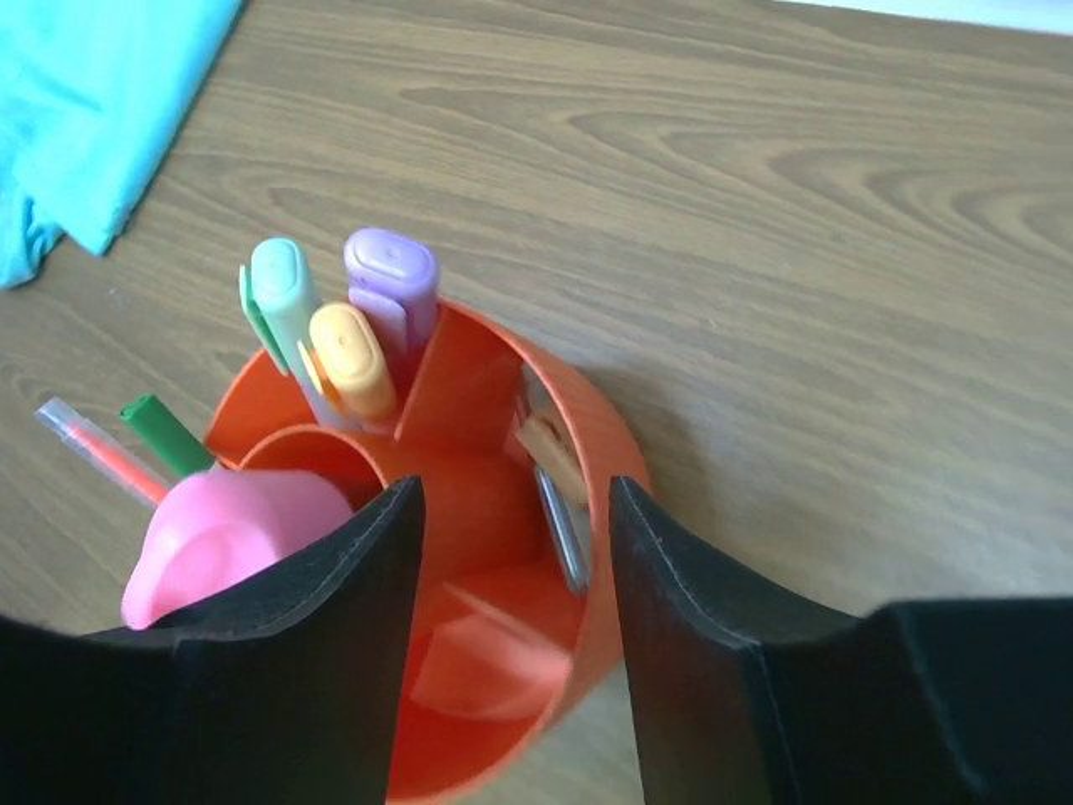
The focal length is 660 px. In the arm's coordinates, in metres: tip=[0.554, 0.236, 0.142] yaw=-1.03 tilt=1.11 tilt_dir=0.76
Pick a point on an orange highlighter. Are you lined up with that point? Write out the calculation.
Orange highlighter: pixel (344, 361)
Going straight down, the gripper lands at: (598, 503)
Error right in the picture: about -0.038 m
Error up in the picture: about 0.031 m
Picture right, in the arm's axes = (cos(yaw), sin(yaw)) = (cos(-1.03), sin(-1.03)) = (0.515, -0.857)
Picture up, in the arm's axes = (-sin(yaw), cos(yaw)) = (0.857, 0.515)
Move = error right * picture right + error up * picture up = -0.038 * (0.515, -0.857) + 0.031 * (0.857, 0.515) = (0.007, 0.049) m
Goal = tip + move = (0.554, 0.236) + (0.007, 0.049) = (0.561, 0.285) m
Distance to move = sqrt(0.007^2 + 0.049^2) = 0.049 m
Lined up (within 0.02 m)? 0.049 >= 0.02, so no
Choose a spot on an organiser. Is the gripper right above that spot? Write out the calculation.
Organiser: pixel (508, 646)
Going straight down, the gripper lands at: (598, 503)
Error right in the picture: about -0.055 m
Error up in the picture: about -0.052 m
Picture right, in the arm's axes = (cos(yaw), sin(yaw)) = (cos(-1.03), sin(-1.03)) = (0.515, -0.857)
Picture up, in the arm's axes = (-sin(yaw), cos(yaw)) = (0.857, 0.515)
Move = error right * picture right + error up * picture up = -0.055 * (0.515, -0.857) + (-0.052) * (0.857, 0.515) = (-0.073, 0.020) m
Goal = tip + move = (0.554, 0.236) + (-0.073, 0.020) = (0.481, 0.256) m
Distance to move = sqrt((-0.073)^2 + 0.020^2) = 0.076 m
Lined up (within 0.02 m)? 0.076 >= 0.02, so no
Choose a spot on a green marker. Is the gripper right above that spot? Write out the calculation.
Green marker: pixel (146, 415)
Going straight down, the gripper lands at: (598, 503)
Error right in the picture: about -0.126 m
Error up in the picture: about 0.028 m
Picture right, in the arm's axes = (cos(yaw), sin(yaw)) = (cos(-1.03), sin(-1.03)) = (0.515, -0.857)
Picture up, in the arm's axes = (-sin(yaw), cos(yaw)) = (0.857, 0.515)
Move = error right * picture right + error up * picture up = -0.126 * (0.515, -0.857) + 0.028 * (0.857, 0.515) = (-0.041, 0.122) m
Goal = tip + move = (0.554, 0.236) + (-0.041, 0.122) = (0.513, 0.358) m
Distance to move = sqrt((-0.041)^2 + 0.122^2) = 0.129 m
Lined up (within 0.02 m)? 0.129 >= 0.02, so no
